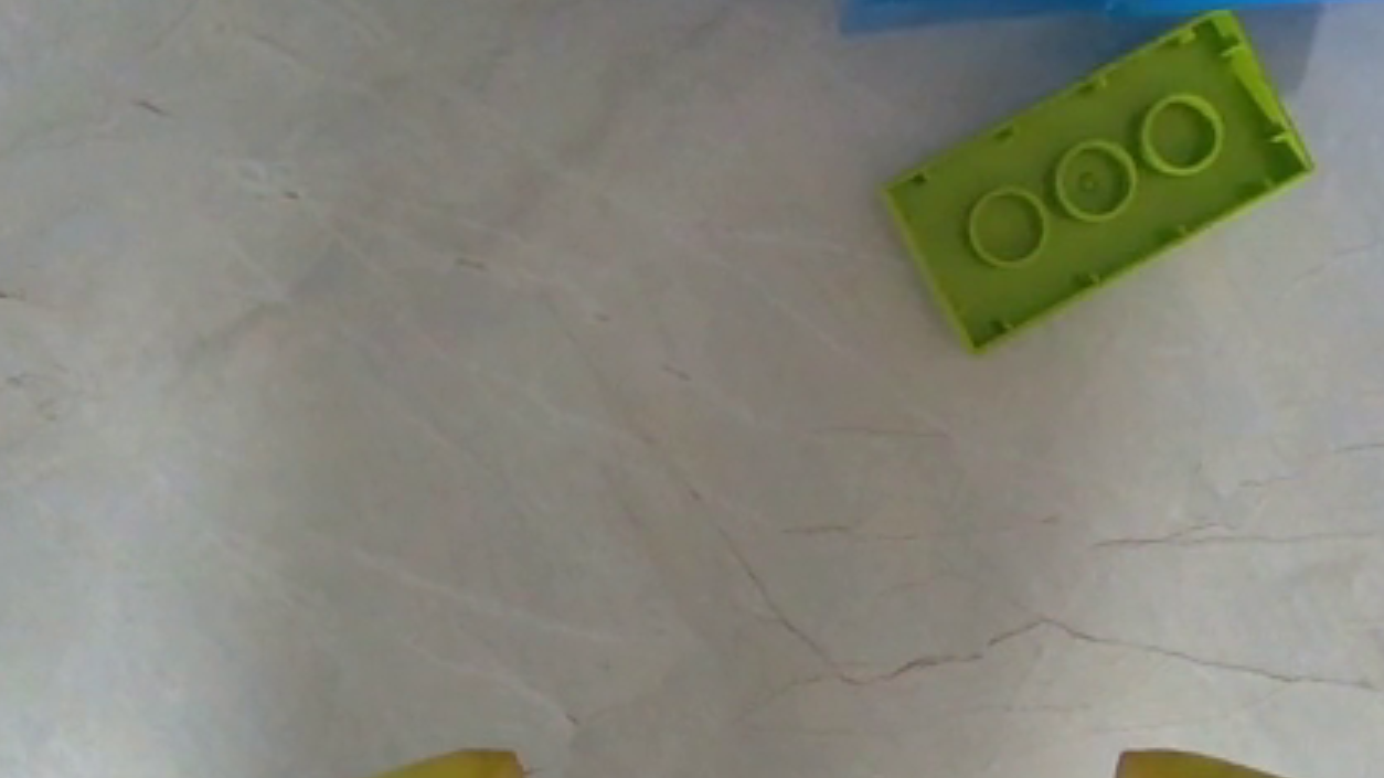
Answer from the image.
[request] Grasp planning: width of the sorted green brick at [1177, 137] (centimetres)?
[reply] 3.1 centimetres
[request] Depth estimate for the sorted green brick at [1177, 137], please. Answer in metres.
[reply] 0.214 metres
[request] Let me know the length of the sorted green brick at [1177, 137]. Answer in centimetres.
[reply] 6.4 centimetres
